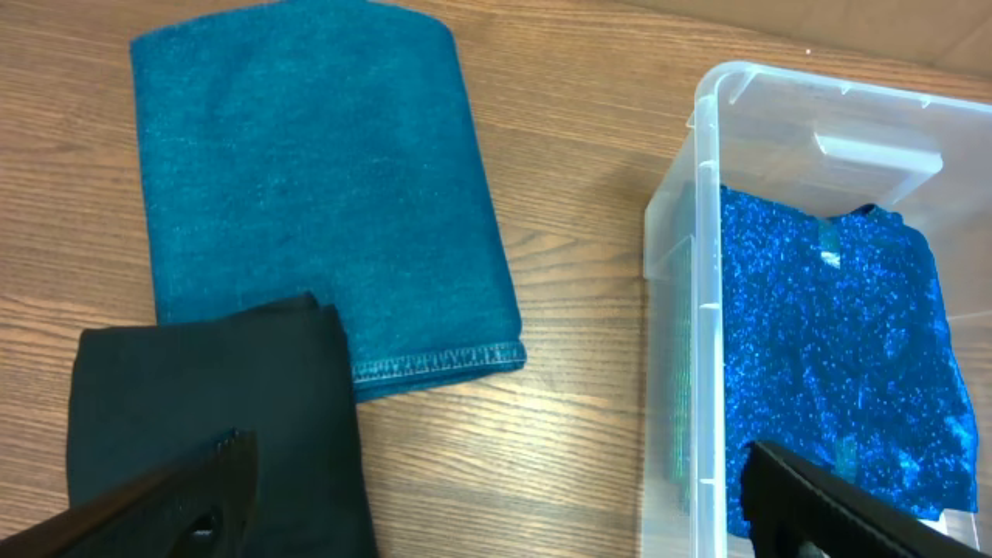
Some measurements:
Input: If arms enter from the left and right edges of the photo and the nearer arm always does the grasp, should the left arm take the blue cloth @ 315,177?
A. no B. yes
Output: B
Input: Of two statements, 'the blue cloth @ 315,177 is left of the centre' and 'the blue cloth @ 315,177 is right of the centre', which is false, the second or the first?
A. the first B. the second
Output: B
